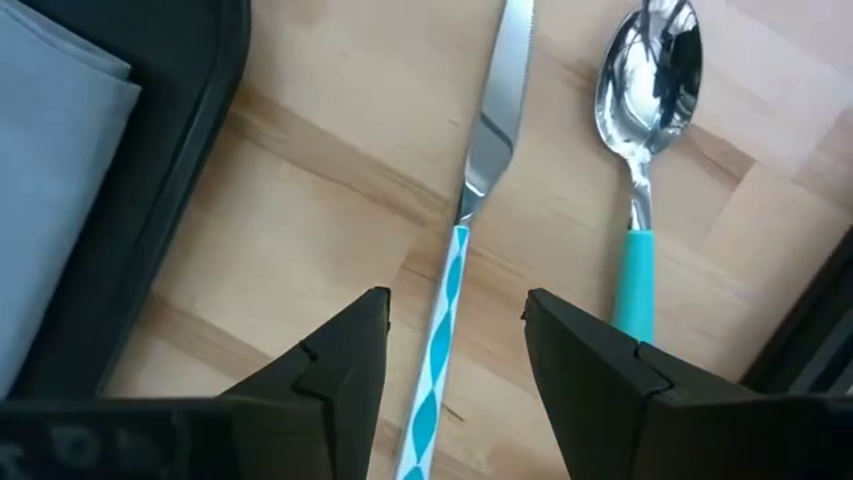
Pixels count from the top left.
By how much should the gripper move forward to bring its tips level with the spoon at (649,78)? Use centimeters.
7.9 centimeters
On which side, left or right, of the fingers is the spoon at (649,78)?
right
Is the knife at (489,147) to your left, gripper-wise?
no
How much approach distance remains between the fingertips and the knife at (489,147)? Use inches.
3.3 inches
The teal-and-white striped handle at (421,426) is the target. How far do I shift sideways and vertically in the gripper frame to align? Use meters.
0.011 meters left / 0.084 meters down
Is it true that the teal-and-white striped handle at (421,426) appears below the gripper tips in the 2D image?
yes
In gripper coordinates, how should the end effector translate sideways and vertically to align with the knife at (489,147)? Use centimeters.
1.6 centimeters right / 2.9 centimeters up
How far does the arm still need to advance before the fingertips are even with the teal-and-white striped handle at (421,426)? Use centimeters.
5.1 centimeters
